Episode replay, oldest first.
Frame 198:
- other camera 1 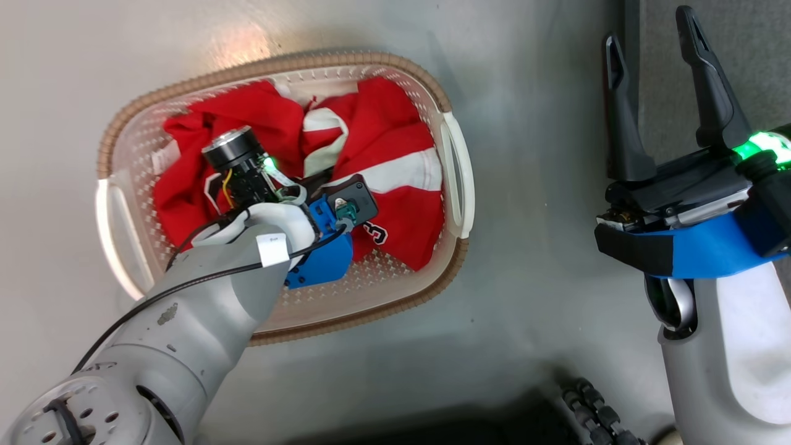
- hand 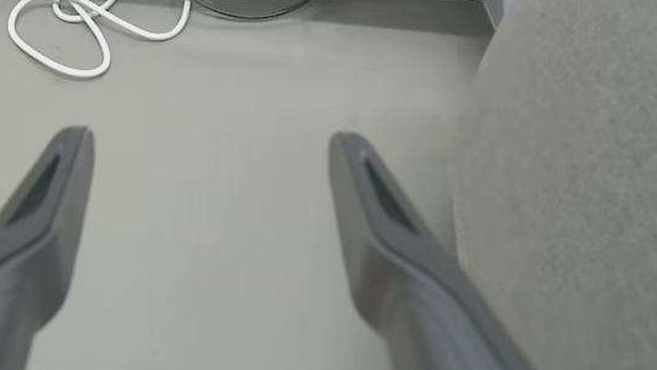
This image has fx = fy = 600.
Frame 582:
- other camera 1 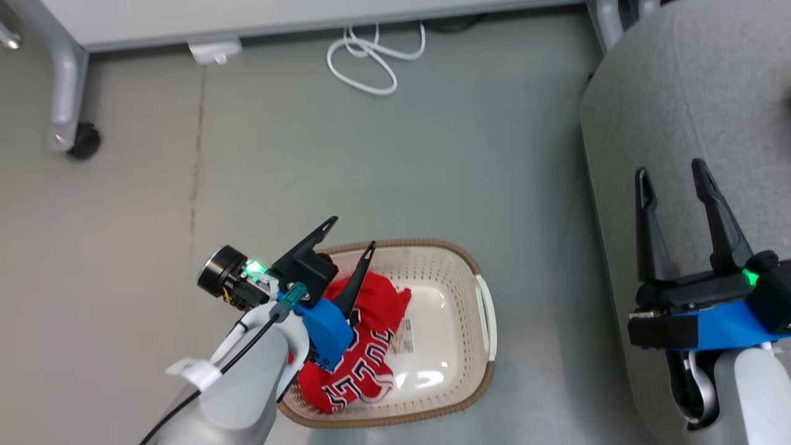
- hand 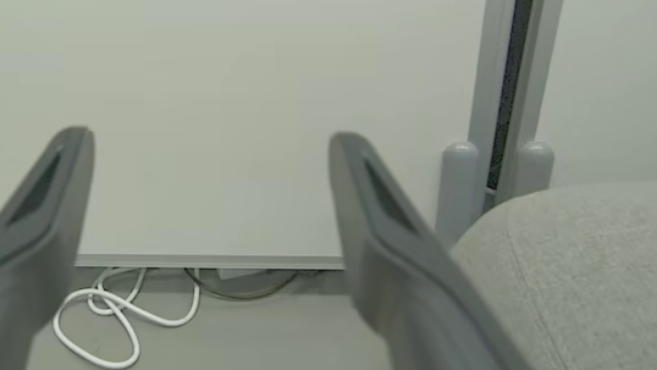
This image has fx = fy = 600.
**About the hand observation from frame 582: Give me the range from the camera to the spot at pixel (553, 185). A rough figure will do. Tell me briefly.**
76 cm or so.

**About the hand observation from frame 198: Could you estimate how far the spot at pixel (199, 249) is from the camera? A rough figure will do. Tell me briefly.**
Roughly 45 cm.

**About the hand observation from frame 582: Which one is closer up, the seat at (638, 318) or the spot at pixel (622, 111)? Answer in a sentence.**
The closer one is the seat at (638, 318).

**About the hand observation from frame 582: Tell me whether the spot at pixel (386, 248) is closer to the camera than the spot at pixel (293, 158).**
Yep

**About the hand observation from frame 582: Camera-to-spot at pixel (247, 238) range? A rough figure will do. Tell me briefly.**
Somewhere near 77 cm.

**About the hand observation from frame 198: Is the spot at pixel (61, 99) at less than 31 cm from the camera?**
Nope

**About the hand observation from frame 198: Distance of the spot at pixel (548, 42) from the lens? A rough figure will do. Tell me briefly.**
27 cm or so.

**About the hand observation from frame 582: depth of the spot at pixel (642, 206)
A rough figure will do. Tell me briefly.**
Around 41 cm.

